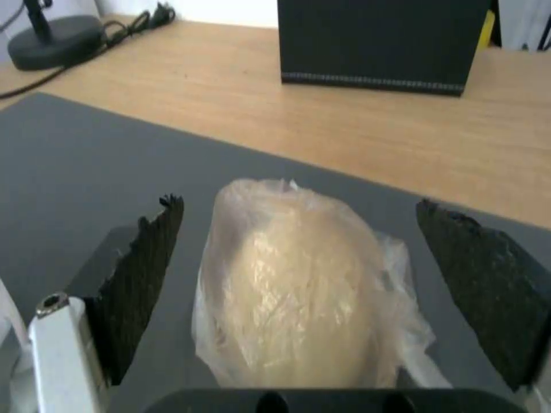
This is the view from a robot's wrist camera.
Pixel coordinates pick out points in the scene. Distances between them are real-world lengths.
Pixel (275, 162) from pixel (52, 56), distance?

439 mm

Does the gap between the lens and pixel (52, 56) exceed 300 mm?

Yep

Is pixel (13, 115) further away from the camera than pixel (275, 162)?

Yep

